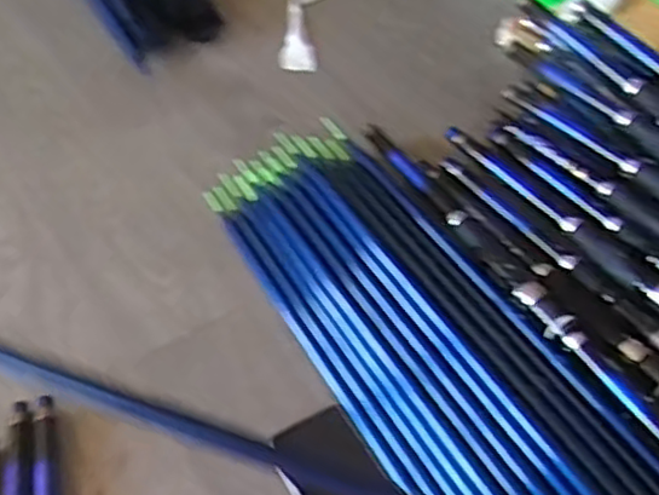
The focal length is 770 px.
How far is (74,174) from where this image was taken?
88.0cm

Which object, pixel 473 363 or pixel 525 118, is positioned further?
pixel 525 118

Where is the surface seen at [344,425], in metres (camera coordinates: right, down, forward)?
(0.012, 0.155, 0.659)

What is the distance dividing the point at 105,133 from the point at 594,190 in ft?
1.813

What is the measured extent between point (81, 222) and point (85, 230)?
0.053ft

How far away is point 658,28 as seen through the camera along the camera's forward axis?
1029mm

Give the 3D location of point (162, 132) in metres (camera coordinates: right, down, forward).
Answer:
(-0.200, -0.135, 0.922)

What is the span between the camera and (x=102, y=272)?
30.53 inches

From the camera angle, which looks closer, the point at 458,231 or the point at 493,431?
the point at 493,431

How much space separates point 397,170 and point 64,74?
454 millimetres

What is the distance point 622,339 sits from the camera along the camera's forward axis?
0.717 m

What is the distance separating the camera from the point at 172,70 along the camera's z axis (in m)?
1.005

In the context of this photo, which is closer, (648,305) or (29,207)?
(648,305)

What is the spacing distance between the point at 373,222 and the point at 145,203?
25.5 cm

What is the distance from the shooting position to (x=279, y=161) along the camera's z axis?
860 millimetres

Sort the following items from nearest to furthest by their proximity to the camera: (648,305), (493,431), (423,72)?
(493,431), (648,305), (423,72)

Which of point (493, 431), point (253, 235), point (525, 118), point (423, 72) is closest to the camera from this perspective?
point (493, 431)

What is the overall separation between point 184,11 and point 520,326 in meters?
0.619

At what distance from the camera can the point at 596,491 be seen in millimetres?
605

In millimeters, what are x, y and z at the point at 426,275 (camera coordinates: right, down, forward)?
(93, 28, 756)

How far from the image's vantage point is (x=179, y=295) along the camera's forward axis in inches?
30.30

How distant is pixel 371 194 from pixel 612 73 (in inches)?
11.13

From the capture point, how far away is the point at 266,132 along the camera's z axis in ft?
3.054
